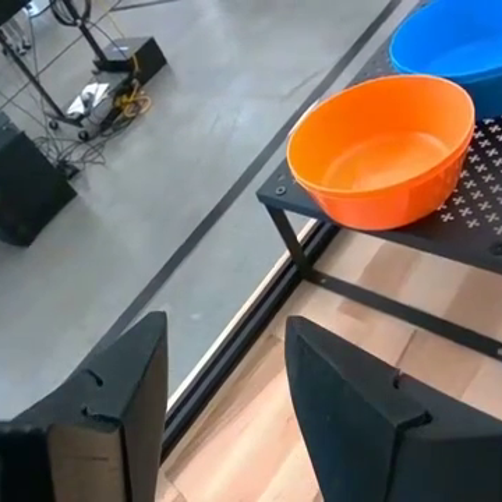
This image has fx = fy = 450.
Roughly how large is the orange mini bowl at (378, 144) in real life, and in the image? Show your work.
Real size ≈ 11.4 cm
Opposite edges: (287, 152), (465, 152)
Size in pixels = 465 - 287 = 178 px
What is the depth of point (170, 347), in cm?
161.6
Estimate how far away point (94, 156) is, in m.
2.874
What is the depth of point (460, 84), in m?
0.304
